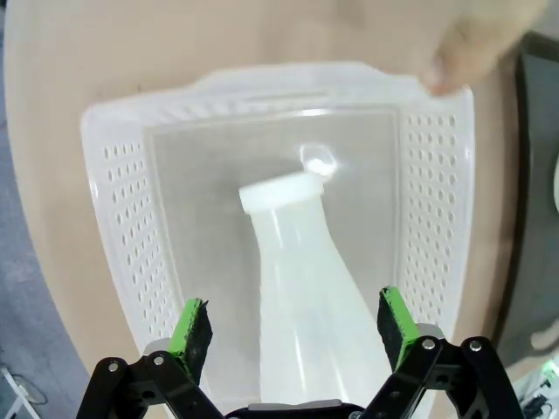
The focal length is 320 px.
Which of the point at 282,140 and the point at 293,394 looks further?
the point at 282,140

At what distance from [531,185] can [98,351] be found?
0.463 meters

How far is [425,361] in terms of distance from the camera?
87 mm

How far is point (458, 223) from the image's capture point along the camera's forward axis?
0.570 feet

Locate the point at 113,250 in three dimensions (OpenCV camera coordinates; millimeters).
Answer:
(-86, 19, 149)

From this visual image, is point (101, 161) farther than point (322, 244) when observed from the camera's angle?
No

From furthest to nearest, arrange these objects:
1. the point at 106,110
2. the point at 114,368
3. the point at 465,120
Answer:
the point at 465,120 → the point at 106,110 → the point at 114,368

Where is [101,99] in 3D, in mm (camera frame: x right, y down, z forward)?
(-128, -81, 193)

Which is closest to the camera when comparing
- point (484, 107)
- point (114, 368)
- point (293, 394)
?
point (114, 368)

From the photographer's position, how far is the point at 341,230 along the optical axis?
240 millimetres

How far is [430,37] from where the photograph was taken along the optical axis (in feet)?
0.683

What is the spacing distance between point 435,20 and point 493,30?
0.074m

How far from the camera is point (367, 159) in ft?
0.743

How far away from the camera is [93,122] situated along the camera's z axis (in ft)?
0.430

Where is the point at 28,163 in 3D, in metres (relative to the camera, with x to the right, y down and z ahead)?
(-0.201, -0.040, 0.195)

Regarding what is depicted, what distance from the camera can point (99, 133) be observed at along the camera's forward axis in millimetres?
137

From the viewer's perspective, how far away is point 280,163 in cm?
22.0

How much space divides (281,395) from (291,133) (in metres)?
0.178

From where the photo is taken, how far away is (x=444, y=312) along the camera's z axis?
0.636 ft

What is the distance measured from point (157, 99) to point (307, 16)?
0.438ft

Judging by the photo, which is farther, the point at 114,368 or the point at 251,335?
the point at 251,335

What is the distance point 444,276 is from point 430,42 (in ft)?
0.599

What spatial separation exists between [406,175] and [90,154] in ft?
0.688
